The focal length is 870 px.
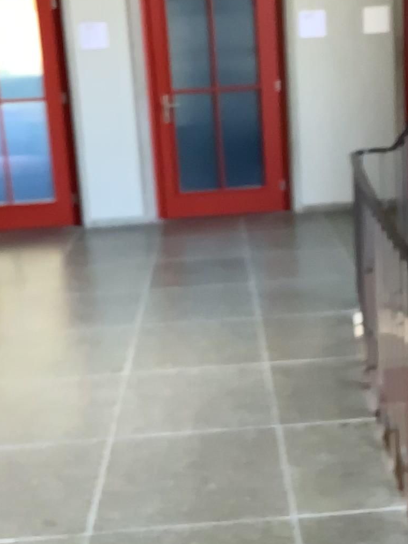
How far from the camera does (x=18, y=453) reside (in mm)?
3562

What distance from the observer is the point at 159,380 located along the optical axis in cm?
413

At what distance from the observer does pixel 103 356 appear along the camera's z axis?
4.48 m

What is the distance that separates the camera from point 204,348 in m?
4.47

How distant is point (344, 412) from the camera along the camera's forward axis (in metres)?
3.68

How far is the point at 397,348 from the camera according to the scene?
2934mm

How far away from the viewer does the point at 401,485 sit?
302cm

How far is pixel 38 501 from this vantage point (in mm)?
3202

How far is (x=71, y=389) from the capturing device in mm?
4124
